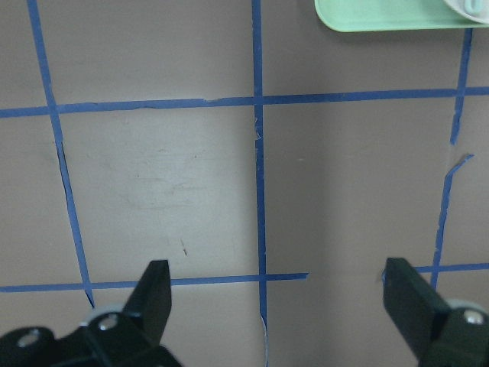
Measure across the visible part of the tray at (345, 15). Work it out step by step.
Physical size ~ 16.3 cm
Edges: (318, 16), (460, 16)
Size in the image = 460 - 318 = 142 px
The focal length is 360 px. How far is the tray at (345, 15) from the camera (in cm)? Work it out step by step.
Depth = focal length * physical size / size in the image = 360 * 16.3 / 142 = 41.3 cm
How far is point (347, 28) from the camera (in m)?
0.391
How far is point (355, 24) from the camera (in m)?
0.396
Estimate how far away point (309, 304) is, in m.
0.503
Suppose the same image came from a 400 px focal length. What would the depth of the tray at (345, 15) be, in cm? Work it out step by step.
Depth = focal length * physical size / size in the image = 400 * 16.3 / 142 = 45.9 cm
